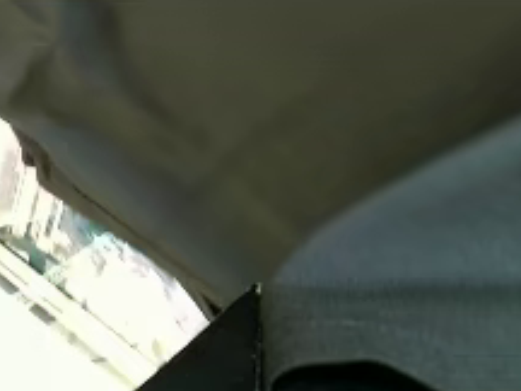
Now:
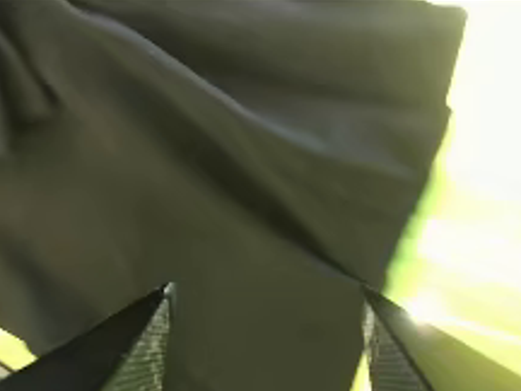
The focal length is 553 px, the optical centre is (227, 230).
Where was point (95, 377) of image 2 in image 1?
on the gripper
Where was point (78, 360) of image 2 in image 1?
on the gripper
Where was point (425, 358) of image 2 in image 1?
on the gripper
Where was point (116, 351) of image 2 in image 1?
on the gripper
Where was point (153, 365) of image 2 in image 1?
on the gripper
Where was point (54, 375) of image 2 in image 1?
on the gripper
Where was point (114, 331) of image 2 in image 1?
on the gripper
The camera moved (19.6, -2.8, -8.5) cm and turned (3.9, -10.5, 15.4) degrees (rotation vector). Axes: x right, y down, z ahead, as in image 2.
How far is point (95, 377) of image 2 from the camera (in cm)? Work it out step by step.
Same point in image 1: it moves with the camera, so can't triangulate
Depth by eye: about 11.5 cm
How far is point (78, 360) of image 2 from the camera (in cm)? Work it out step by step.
Same point in image 1: it moves with the camera, so can't triangulate
Depth by eye: about 11.9 cm
